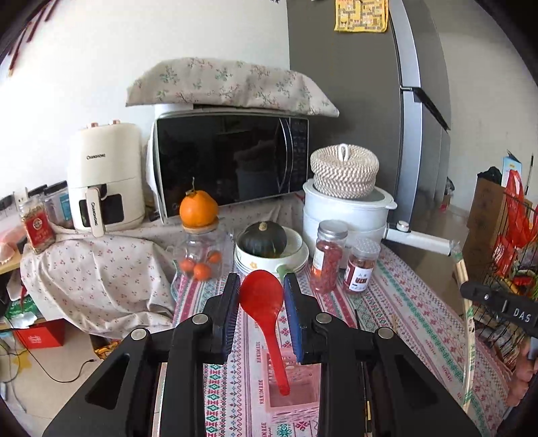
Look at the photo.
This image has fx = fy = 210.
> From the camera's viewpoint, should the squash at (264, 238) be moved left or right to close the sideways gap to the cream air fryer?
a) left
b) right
a
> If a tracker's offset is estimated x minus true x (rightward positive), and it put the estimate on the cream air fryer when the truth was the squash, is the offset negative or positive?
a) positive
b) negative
b
